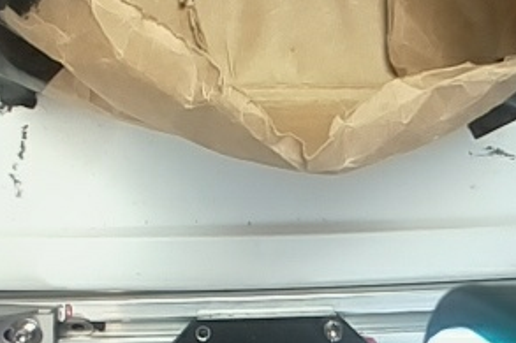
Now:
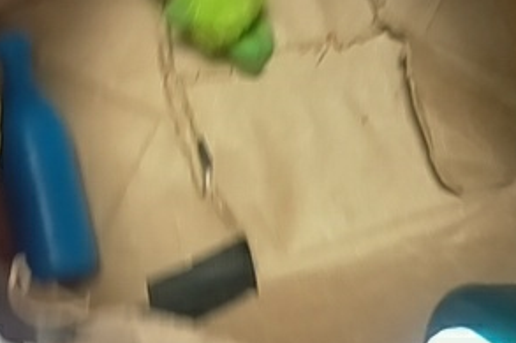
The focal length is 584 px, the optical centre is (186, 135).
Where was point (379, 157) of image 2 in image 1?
[343, 28]
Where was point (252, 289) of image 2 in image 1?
hidden
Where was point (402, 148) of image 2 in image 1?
[366, 27]
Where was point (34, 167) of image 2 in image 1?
out of view
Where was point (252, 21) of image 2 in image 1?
out of view
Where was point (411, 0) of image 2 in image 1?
out of view
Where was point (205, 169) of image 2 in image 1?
out of view
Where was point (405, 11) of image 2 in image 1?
out of view
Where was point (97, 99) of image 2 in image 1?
out of view
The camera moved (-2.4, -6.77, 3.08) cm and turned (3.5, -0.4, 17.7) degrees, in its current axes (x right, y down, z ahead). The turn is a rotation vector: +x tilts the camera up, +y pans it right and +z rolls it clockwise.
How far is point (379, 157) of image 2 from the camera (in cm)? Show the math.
In image 1: (343, 28)
Lens distortion: small
Without the rotation = (343, 28) rotated by (-3.5, 0.4, -17.7) degrees = (311, 21)
Disparity in y = 21 − 157 = -136 px
Pixels from centre = 21 − 135 = -114 px
Depth = (focal length × move down − pixels from centre × move ahead) ÷ disparity = (584 × (-6.77) − (-114) × 3.08) ÷ (-136) = (-3953.68 − (-351.12)) ÷ (-136) = -3602.56 ÷ (-136) = 26.5 cm
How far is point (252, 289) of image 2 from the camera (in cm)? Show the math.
In image 1: hidden, so can't triangulate
Depth ≈ 25.3 cm
